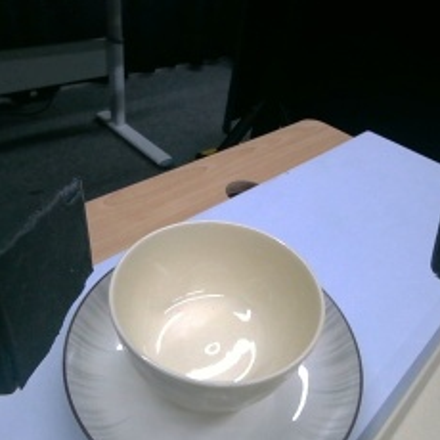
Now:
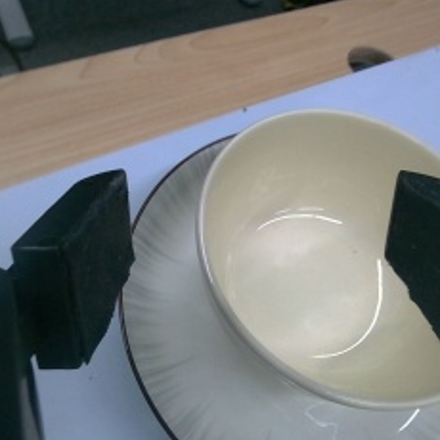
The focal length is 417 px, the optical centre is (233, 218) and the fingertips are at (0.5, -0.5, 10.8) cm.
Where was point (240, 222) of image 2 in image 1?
[150, 310]
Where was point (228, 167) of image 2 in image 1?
[131, 263]
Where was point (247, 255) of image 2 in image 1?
[160, 333]
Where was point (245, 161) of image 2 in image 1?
[144, 261]
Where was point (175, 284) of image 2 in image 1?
[107, 367]
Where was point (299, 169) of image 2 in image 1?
[184, 263]
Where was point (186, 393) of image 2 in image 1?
out of view
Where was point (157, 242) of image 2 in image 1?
[89, 337]
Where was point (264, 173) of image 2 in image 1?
[161, 270]
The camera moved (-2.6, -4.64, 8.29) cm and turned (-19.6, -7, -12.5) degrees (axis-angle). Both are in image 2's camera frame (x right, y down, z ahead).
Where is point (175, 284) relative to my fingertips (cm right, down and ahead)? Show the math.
In image 1: (107, 367)
Lens distortion: small
Corrected for the turn = (107, 367) rotated by (19.6, 7, 12.5) degrees = (154, 195)
Parallax in y = 195 - 284 = -89 px
Pixels from centre = 195 - 218 = -23 px
Depth = (focal length · move down - pixels from centre · move ahead) / parallax = (417 · (-4.64) - (-23) · 8.29) / (-89) = (-1934.88 - (-190.67)) / (-89) = -1744.21 / (-89) = 19.6 cm
Right of the camera = (x - centre x) · depth / focal length = (175 - 233) · 19.6 / 417 = -2.7 cm
Down from the camera = (y - centre y) · depth / focal length = (284 - 218) · 19.6 / 417 = 3.1 cm
Offset = (right, down, depth) - fingertips = (-2.7, 3.1, 19.6) - (0.5, -0.5, 10.8) = (-3.2, 3.6, 8.8) cm
Between the fingers? no
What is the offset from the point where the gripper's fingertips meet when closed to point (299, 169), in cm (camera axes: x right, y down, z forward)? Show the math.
In image 1: (184, 263)
Lens distortion: small
Corrected for the turn = (184, 263) rotated by (19.6, 7, 12.5) degrees = (242, 113)
Parallax in x = 242 - 299 = -57 px
Pixels from centre = 242 - 233 = 9 px
Depth = (focal length · move right - pixels from centre · move ahead) / parallax = (417 · (-2.6) - 9 · 8.29) / (-57) = (-1084.2 - 74.61) / (-57) = -1158.81 / (-57) = 20.3 cm
Right of the camera = (x - centre x) · depth / focal length = (299 - 233) · 20.3 / 417 = 3.2 cm
Down from the camera = (y - centre y) · depth / focal length = (169 - 218) · 20.3 / 417 = -2.4 cm
Offset = (right, down, depth) - fingertips = (3.2, -2.4, 20.3) - (0.5, -0.5, 10.8) = (2.7, -1.9, 9.5) cm
Between the fingers? no
